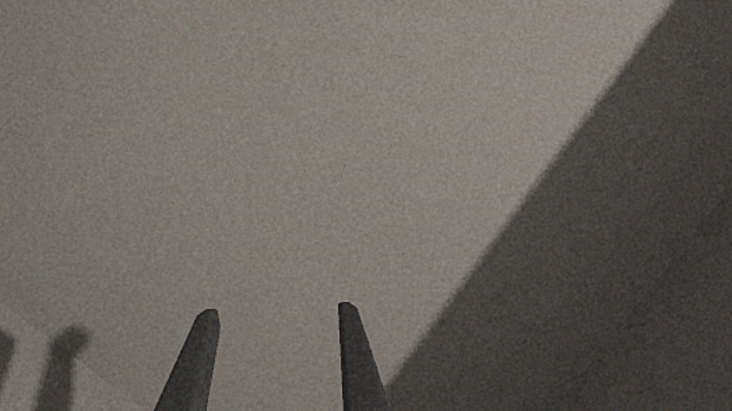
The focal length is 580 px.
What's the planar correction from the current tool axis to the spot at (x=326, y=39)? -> 1.0 cm right; 2.1 cm up
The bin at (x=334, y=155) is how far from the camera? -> 15.7 cm
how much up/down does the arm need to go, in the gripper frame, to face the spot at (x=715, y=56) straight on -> 2.2 cm up
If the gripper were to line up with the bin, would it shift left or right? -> right
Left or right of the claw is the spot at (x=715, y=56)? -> right
